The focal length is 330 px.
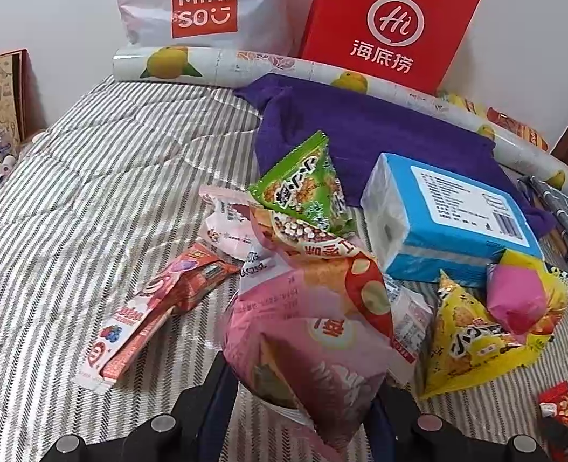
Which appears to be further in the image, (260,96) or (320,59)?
(320,59)

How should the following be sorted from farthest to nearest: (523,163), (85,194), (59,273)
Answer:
(523,163)
(85,194)
(59,273)

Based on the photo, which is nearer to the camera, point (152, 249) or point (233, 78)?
point (152, 249)

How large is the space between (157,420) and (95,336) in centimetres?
11.8

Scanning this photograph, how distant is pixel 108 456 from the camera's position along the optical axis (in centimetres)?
6.0

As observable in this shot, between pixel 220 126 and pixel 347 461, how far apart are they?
33.2cm

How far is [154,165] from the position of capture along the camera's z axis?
280 mm

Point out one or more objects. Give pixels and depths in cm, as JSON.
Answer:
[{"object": "green packet", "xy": [306, 185], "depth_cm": 22.5}, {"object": "yellow packet", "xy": [473, 338], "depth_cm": 16.3}, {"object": "flat pink-and-red packet", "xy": [161, 311], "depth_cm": 16.2}, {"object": "blue-and-white box", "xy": [452, 220], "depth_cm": 21.5}, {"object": "striped bedcover", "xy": [48, 247], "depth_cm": 19.3}, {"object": "pink snack bag", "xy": [317, 354], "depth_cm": 7.8}]

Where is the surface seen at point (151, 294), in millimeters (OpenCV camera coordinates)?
(-71, 32, 164)

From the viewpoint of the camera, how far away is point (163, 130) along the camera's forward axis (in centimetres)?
32.5

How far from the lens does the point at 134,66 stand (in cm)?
37.7

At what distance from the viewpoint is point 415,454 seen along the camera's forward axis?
0.199 feet

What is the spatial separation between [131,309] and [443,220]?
0.204m

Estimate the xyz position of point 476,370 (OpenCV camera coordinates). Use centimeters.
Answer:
(11.3, 7.8, 15.6)

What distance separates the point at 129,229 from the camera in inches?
8.74

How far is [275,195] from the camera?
246 millimetres

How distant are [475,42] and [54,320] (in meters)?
0.749

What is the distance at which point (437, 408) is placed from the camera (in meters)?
0.171
